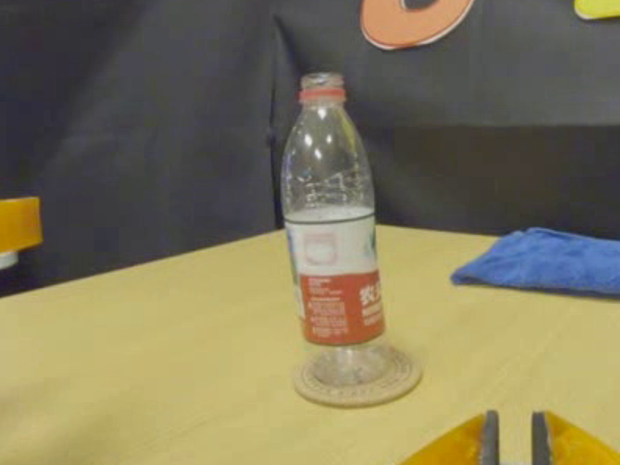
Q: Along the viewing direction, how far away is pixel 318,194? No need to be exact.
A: about 12 in
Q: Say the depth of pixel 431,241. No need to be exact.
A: about 29 in
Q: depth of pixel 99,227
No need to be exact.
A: about 41 in
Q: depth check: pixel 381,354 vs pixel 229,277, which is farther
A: pixel 229,277
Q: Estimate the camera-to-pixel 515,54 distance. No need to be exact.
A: about 26 in
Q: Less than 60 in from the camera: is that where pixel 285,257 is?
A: yep
